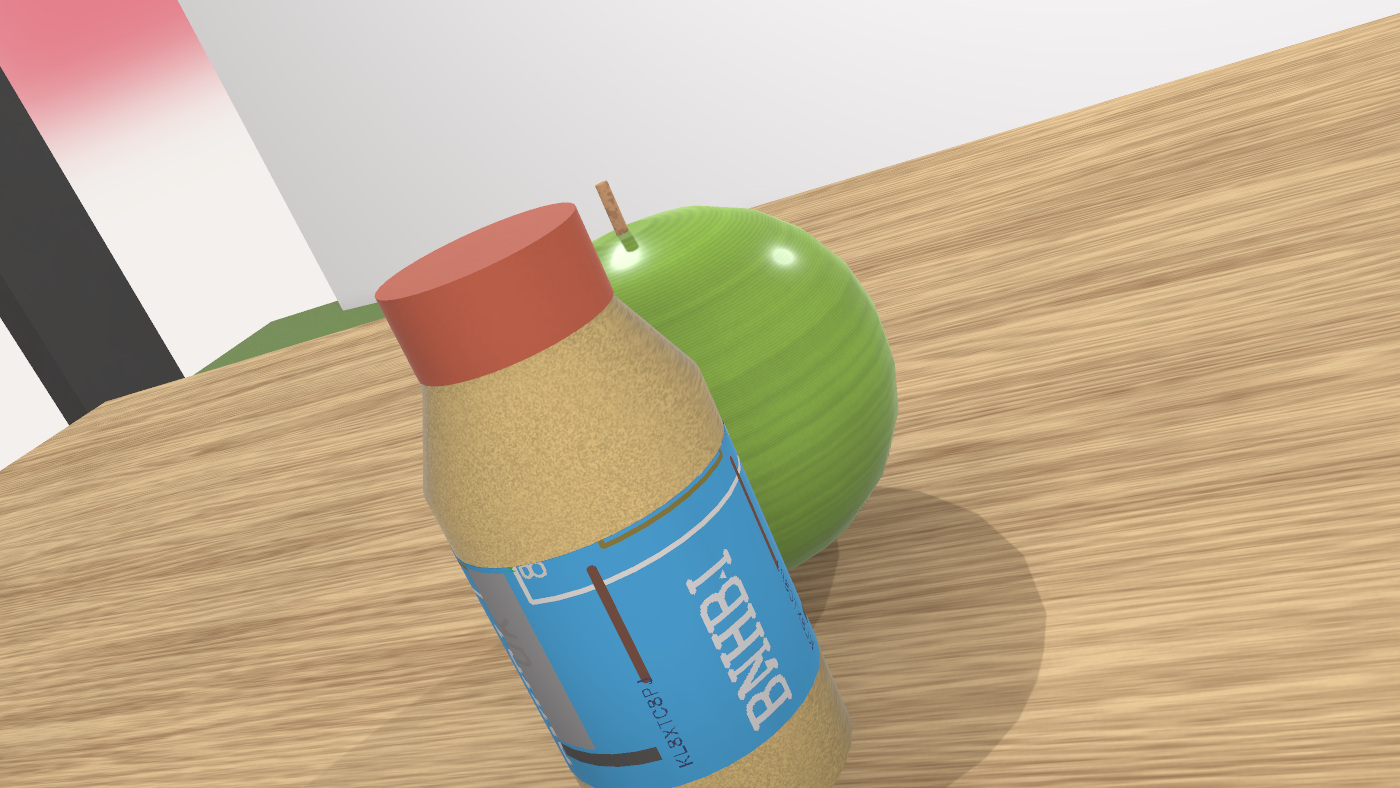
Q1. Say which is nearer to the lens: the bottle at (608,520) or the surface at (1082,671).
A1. The bottle at (608,520).

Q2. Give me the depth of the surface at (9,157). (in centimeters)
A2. Around 190.8 centimetres.

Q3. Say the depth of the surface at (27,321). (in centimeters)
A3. Around 188.6 centimetres.

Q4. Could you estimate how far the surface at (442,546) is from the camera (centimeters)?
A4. Around 33.3 centimetres.

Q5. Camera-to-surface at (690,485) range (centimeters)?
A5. Around 16.9 centimetres.

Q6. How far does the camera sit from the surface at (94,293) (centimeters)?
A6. Around 199.1 centimetres.

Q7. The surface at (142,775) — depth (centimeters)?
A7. Around 28.1 centimetres.

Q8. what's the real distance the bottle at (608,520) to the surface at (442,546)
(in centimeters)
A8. Around 18.1 centimetres.

